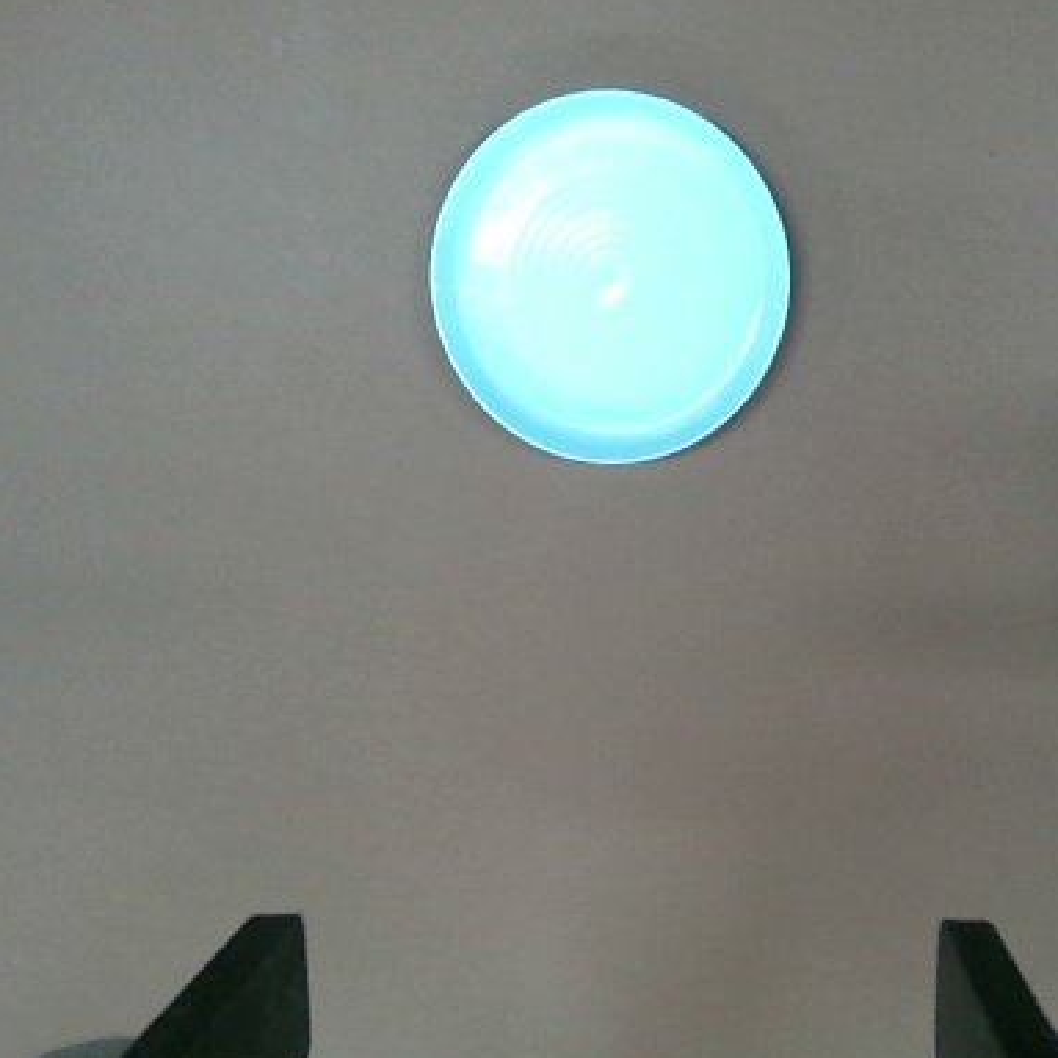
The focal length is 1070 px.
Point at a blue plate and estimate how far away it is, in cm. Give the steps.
Location: (609, 266)
Opposite edges: (610, 92), (610, 462)
Apparent size = 462 - 92 = 370 px
Physical size: about 18.4 cm
Distance from the camera = focal length * physical size / apparent size = 1070 * 18.4 / 370 = 53.2 cm
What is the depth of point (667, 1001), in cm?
66.4
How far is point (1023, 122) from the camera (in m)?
0.534
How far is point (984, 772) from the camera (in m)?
0.617
